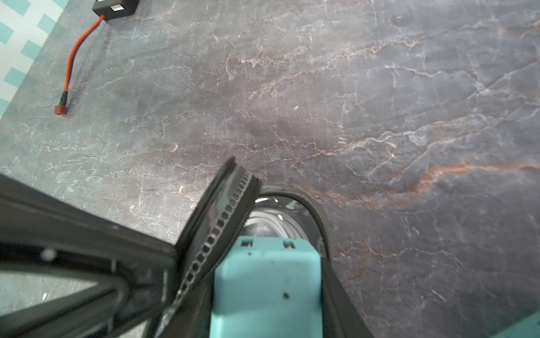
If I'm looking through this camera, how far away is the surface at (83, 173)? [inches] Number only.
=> 9.1
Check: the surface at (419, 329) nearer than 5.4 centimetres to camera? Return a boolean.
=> false
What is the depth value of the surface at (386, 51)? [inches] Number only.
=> 6.3
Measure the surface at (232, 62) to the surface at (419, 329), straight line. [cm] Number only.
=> 23.1
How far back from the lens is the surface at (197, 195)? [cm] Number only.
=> 17.9
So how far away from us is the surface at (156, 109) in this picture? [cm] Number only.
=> 22.0
